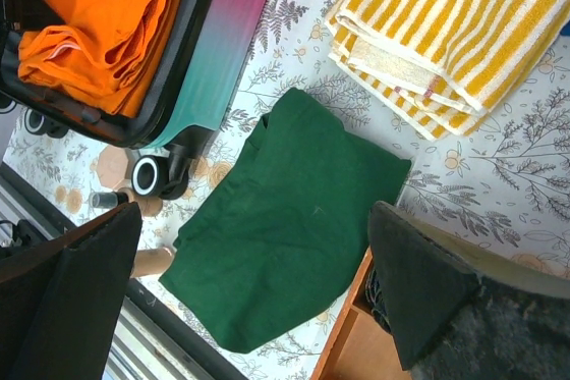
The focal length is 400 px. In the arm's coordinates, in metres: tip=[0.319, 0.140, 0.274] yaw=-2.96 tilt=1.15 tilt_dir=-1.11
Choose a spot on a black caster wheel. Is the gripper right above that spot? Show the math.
Black caster wheel: at (151, 169)
Where the gripper would land: (403, 226)
Error right in the picture ≈ -0.284 m
Error up in the picture ≈ 0.071 m
Picture right, in the arm's axes = (cos(yaw), sin(yaw)) = (cos(-2.96), sin(-2.96)) = (-0.984, -0.181)
Picture up, in the arm's axes = (-sin(yaw), cos(yaw)) = (0.181, -0.984)
Move = error right × picture right + error up × picture up = -0.284 × (-0.984, -0.181) + 0.071 × (0.181, -0.984) = (0.292, -0.018) m
New position = tip + move = (0.319, 0.140) + (0.292, -0.018) = (0.611, 0.122) m
Length of the move = √(0.292² + (-0.018)²) = 0.293 m
Lined up (within 0.02 m)? 0.293 ≥ 0.02, so no
